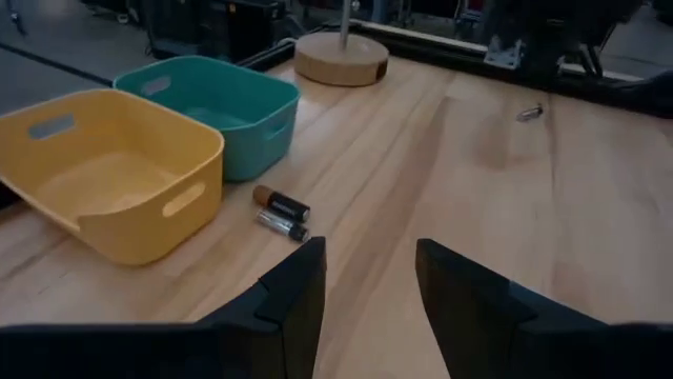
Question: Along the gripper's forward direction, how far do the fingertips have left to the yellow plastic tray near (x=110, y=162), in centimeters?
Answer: 19.3 centimeters.

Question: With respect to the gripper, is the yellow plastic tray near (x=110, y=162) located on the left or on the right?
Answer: Left.

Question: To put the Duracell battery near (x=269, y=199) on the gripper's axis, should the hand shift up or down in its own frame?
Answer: Down.

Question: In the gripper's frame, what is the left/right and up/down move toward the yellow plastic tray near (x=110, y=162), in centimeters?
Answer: Left: 21.3 centimeters, down: 2.2 centimeters.

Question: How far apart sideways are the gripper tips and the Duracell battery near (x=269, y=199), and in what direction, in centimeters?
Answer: Left: 6.6 centimeters.

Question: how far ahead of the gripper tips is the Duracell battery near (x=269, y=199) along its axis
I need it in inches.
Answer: 6.2 inches.

